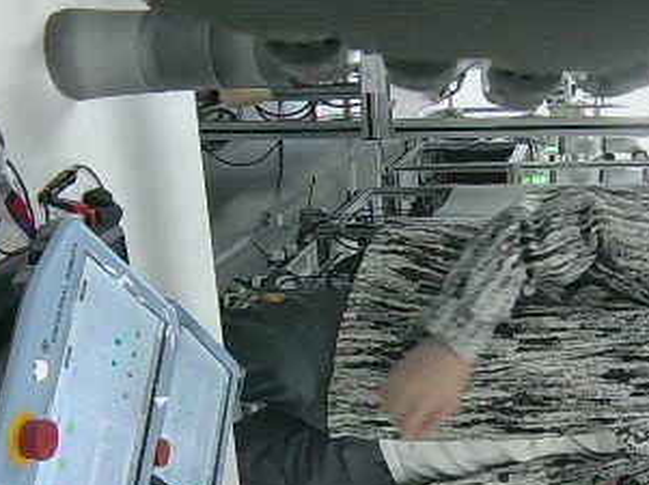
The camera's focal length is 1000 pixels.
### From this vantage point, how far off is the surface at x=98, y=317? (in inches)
About 32.6 in.

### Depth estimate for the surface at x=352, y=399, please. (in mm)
About 1337 mm.

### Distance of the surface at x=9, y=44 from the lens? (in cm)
About 87.3 cm.

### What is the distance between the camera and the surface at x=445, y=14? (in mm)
About 98 mm.

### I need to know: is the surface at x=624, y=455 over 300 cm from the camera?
No.

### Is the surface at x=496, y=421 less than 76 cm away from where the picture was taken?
No.

